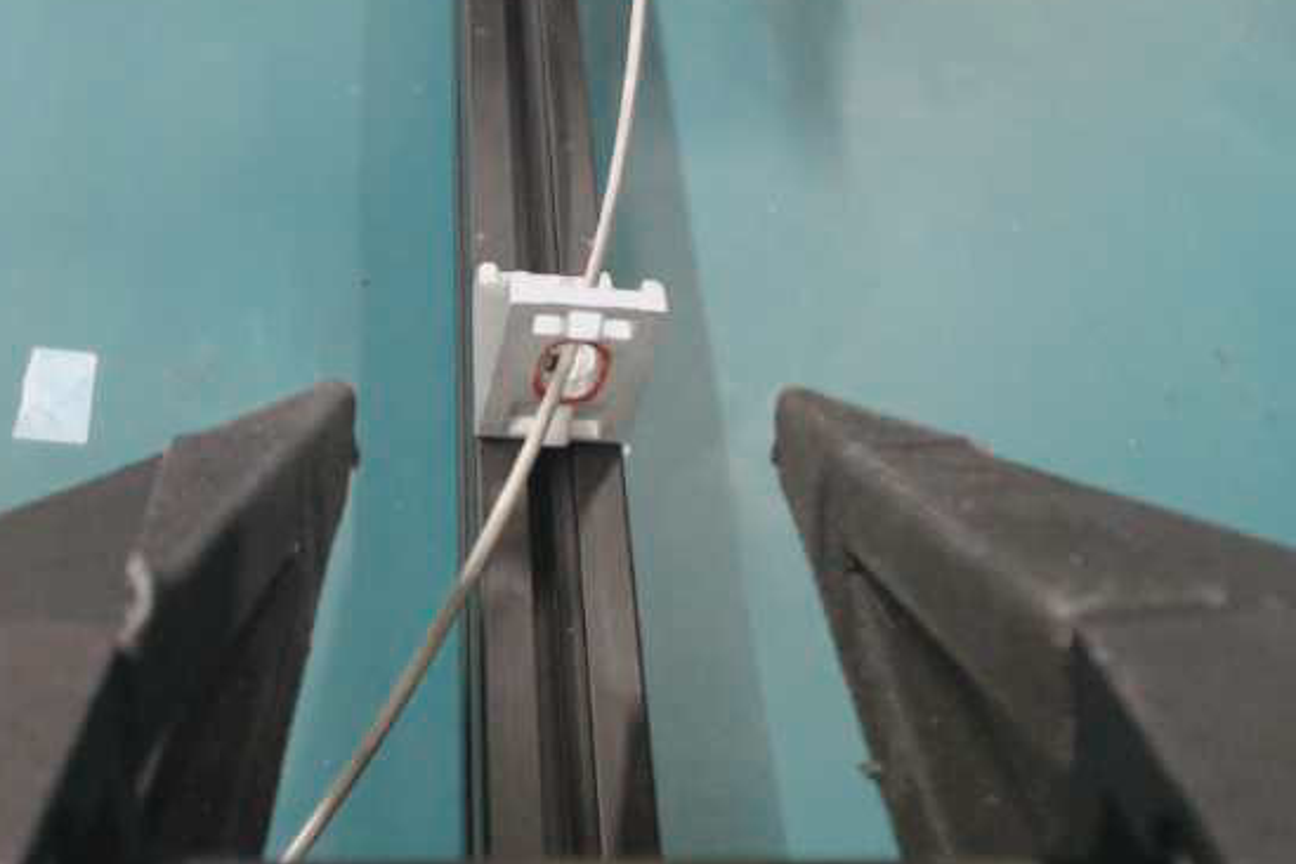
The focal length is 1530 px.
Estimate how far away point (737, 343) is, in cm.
26.6
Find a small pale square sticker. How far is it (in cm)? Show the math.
Position in the image: (60, 374)
Edges: (22, 392), (90, 400)
Apparent span = √((90 - 22)² + (400 - 392)²) = 68 px
True span ≈ 1.0 cm
Depth = focal length × true span / apparent span = 1530 × 1.0 / 68 = 22.5 cm
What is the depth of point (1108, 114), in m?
0.327
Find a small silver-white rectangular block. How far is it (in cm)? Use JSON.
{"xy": [527, 315], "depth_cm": 17.9}
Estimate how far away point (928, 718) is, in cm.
11.9
